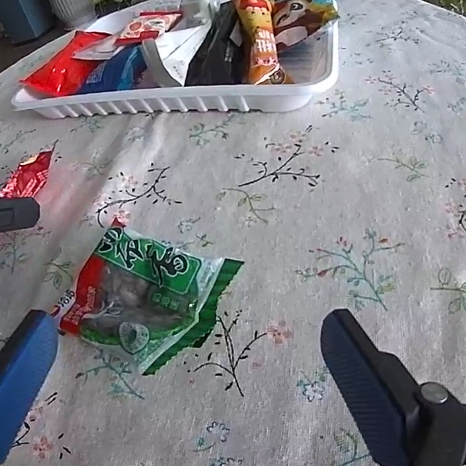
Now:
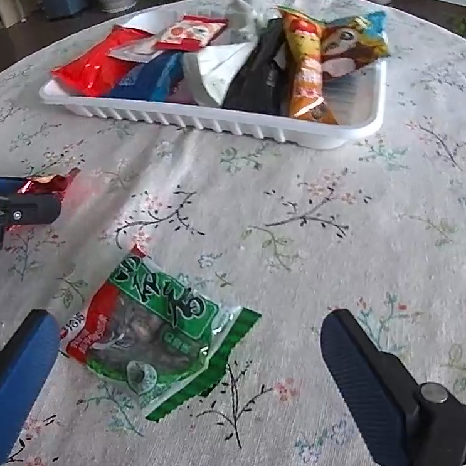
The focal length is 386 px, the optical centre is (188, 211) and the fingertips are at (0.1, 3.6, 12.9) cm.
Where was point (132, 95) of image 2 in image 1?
[98, 90]
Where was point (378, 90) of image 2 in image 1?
[332, 49]
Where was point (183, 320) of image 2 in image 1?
[168, 278]
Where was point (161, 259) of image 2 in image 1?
[142, 230]
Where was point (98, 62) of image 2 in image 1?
[63, 66]
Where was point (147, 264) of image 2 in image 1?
[128, 233]
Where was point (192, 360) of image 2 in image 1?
[183, 315]
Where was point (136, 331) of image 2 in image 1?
[125, 297]
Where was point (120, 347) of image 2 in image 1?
[111, 315]
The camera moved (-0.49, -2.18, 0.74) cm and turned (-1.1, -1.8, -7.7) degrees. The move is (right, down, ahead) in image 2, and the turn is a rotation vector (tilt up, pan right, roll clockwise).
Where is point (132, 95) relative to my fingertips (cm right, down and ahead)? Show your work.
Same point in image 1: (98, 90)
Lens distortion: too large to triangulate
Depth ≈ 29.4 cm
Right of the camera ≈ -4.4 cm
Down from the camera ≈ -9.2 cm
Offset = (right, down, depth) - fingertips = (-4.4, -9.2, 29.4) - (0.1, 3.6, 12.9) = (-4.5, -12.8, 16.5) cm
Between the fingers? no
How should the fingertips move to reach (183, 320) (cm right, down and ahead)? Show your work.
Same point in image 1: (168, 278)
Lens distortion: small
Without the rotation = (168, 278) rotated by (1.1, 1.8, 7.7) degrees = (172, 268)
Shift in y = 268 - 320 = -52 px
Pixels from centre = 268 - 211 = 57 px
Depth = (focal length · move down - pixels from centre · move ahead) / shift = (386 · (-2.18) - 57 · 0.74) / (-52) = (-841.48 - 42.18) / (-52) = -883.66 / (-52) = 17.0 cm
Right of the camera ≈ -0.2 cm
Down from the camera ≈ 5.0 cm
Offset = (right, down, depth) - fingertips = (-0.2, 5.0, 17.0) - (0.1, 3.6, 12.9) = (-0.3, 1.4, 4.1) cm
Between the fingers? no
